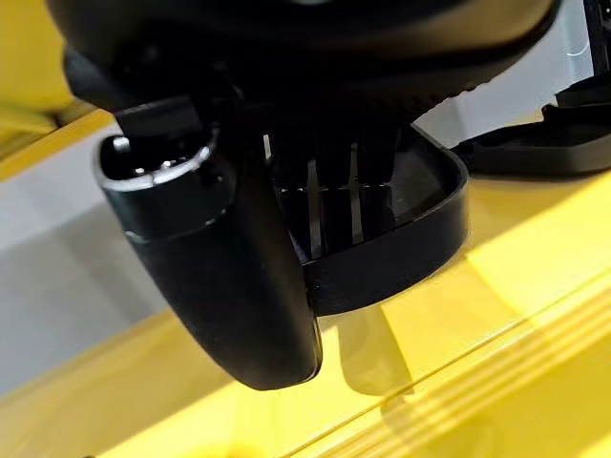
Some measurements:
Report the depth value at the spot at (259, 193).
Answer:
2.8in.
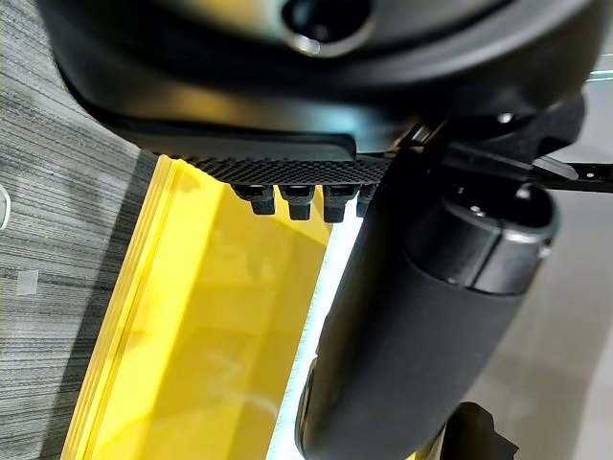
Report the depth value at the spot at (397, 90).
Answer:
2.1in.
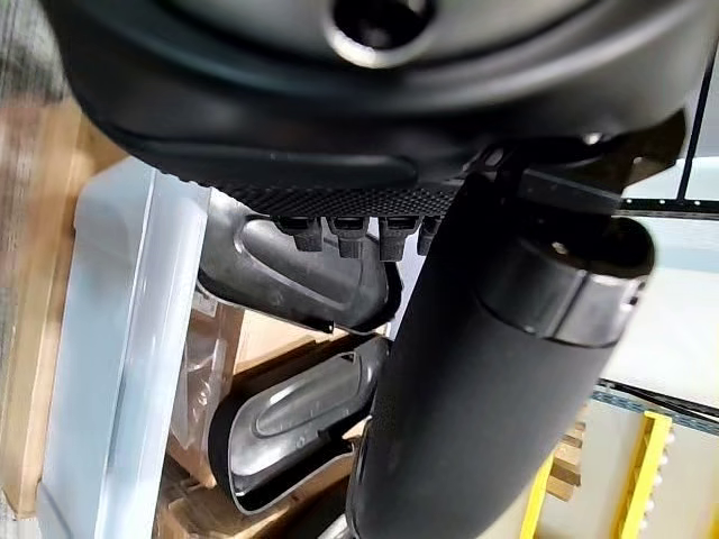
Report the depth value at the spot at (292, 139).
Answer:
2.4in.
